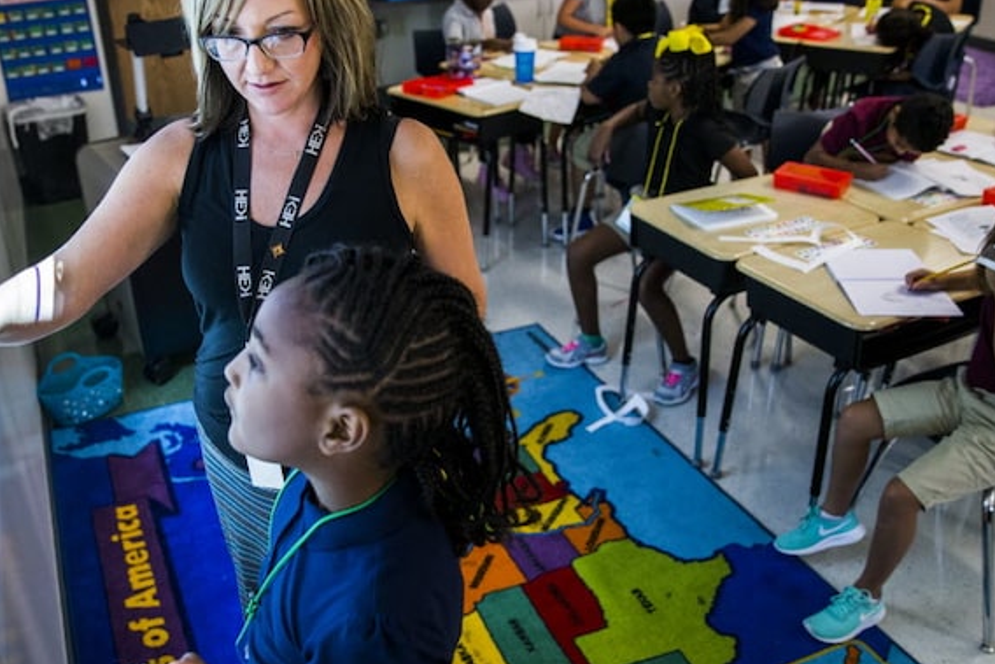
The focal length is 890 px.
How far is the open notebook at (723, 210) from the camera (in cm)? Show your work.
Edges: (678, 218), (769, 203)
True span ≈ 28.3 cm
Span in pixels = √((769 - 678)² + (218 - 203)²) = 92 px
Depth = focal length × true span / span in pixels = 890 × 28.3 / 92 = 273.8 cm
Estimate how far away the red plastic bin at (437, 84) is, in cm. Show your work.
Edges: (402, 90), (473, 83)
True span ≈ 34.7 cm
Span in pixels = √((473 - 402)² + (90 - 83)²) = 71 px
Depth = focal length × true span / span in pixels = 890 × 34.7 / 71 = 435.0 cm
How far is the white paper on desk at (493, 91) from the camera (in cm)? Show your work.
Edges: (460, 89), (527, 94)
True span ≈ 31.6 cm
Span in pixels = √((527 - 460)² + (94 - 89)²) = 67 px
Depth = focal length × true span / span in pixels = 890 × 31.6 / 67 = 419.8 cm
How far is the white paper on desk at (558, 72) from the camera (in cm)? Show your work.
Edges: (536, 74), (586, 76)
True span ≈ 25.3 cm
Span in pixels = √((586 - 536)² + (76 - 74)²) = 50 px
Depth = focal length × true span / span in pixels = 890 × 25.3 / 50 = 450.3 cm
